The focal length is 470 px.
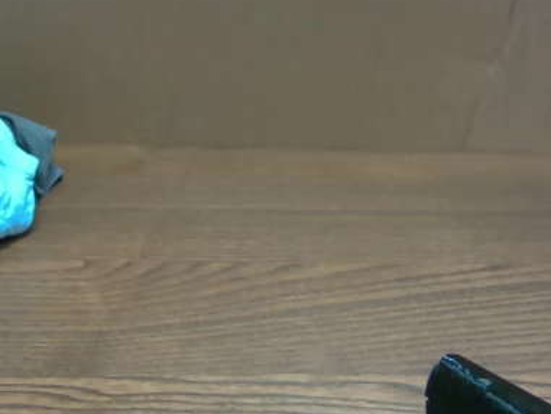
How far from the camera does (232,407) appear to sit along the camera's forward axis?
281mm

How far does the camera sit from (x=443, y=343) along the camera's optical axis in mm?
350

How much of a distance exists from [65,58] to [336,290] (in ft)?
1.313

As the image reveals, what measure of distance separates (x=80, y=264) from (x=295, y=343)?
188mm

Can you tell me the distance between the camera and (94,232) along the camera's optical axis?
0.418m

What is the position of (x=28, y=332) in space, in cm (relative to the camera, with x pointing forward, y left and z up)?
(30.7, 17.2, -8.8)

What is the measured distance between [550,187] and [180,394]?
0.507 metres

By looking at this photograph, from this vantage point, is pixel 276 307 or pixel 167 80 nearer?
pixel 276 307

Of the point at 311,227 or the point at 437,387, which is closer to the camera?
the point at 437,387

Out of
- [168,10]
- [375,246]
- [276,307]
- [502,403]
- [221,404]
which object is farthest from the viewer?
[168,10]

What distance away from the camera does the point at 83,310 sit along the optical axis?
0.333 metres

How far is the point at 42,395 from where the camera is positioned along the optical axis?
0.267m

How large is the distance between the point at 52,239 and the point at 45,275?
0.172ft

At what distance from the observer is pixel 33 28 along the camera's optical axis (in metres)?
0.495

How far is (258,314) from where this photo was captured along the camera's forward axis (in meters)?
0.352

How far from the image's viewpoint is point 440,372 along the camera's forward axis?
0.098m

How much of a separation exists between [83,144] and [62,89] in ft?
0.245

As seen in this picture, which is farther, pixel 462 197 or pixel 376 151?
pixel 376 151

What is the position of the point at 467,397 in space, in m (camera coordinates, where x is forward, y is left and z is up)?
(0.088, -0.033, -0.033)

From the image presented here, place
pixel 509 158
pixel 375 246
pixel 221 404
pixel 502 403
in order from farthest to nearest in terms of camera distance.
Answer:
pixel 509 158 → pixel 375 246 → pixel 221 404 → pixel 502 403

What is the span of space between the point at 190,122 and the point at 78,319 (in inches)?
12.79

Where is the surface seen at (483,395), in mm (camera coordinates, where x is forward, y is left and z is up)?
(83, -34, -31)

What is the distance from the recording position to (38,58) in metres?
0.514
